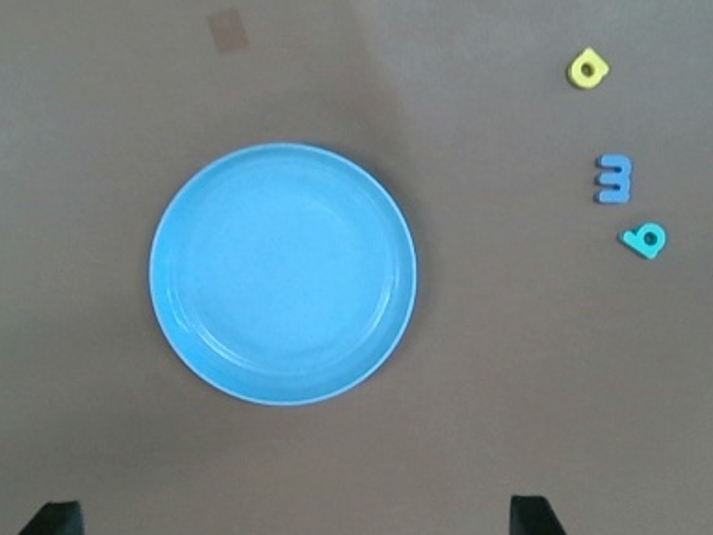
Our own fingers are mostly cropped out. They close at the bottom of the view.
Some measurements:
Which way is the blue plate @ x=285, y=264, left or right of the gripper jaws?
left
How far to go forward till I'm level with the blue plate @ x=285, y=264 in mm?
392
